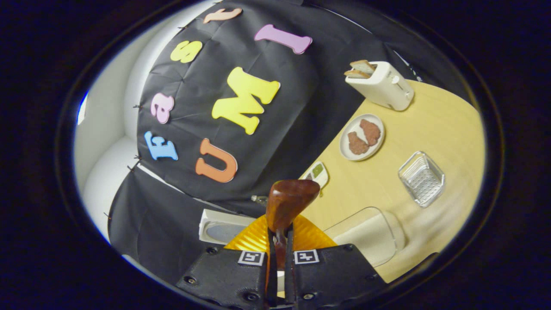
Q1. Can you estimate how far point [185, 79] is from point [243, 188], in inches? Roughly is fine. Return JSON.
A1. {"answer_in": 37}

Q2. What is the true 3D distance from point [305, 110] to point [204, 179], in inches? Roughly is fine. Return JSON.
A2. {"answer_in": 34}

Q3. Looking at this photo, what's the depth of point [185, 79], in inches? Roughly is fine. Return JSON.
A3. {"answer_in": 24}

Q4. Depth estimate for point [259, 94], please. Use inches. Roughly is fine. Return JSON.
A4. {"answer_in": 26}

Q5. What's the range from the camera to point [195, 241], in inches? Roughly is fine. Return JSON.
A5. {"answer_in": 33}

Q6. Say the depth of point [243, 188]. Use inches. Roughly is fine. Return JSON.
A6. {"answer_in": 37}

